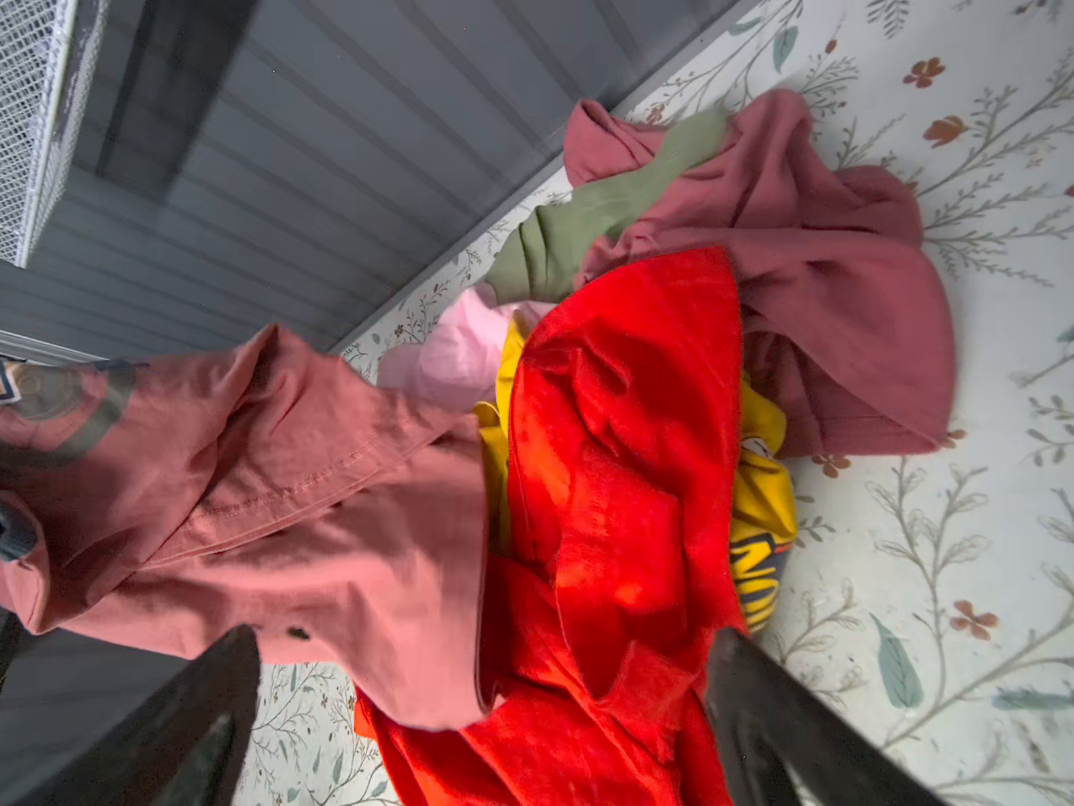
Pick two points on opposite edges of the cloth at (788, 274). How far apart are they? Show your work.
Actual span ≈ 31.6 cm
Opposite edges: (565, 152), (955, 365)
Apparent span = sqrt((955 - 565)^2 + (365 - 152)^2) = 444 px
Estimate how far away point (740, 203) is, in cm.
26.9
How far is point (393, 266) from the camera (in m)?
0.631
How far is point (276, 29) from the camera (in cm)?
37.3
